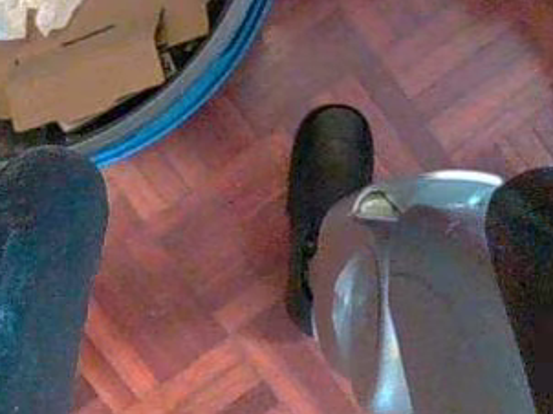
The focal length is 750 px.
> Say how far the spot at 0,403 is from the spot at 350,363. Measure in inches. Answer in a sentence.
The spot at 350,363 lies at a distance from the spot at 0,403 of about 12.7 in.
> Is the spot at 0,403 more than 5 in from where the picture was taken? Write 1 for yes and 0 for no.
0
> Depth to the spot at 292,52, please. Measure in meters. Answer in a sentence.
Looking through the camera, the spot at 292,52 is about 0.629 m away.
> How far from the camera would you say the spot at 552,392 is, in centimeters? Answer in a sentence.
The camera is separated from the spot at 552,392 by 9.1 cm.
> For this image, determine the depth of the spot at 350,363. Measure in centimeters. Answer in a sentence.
From the viewpoint of this photo, the spot at 350,363 is 37.2 cm away.
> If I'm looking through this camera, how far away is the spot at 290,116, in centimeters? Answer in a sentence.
The depth of the spot at 290,116 is 63.5 cm.
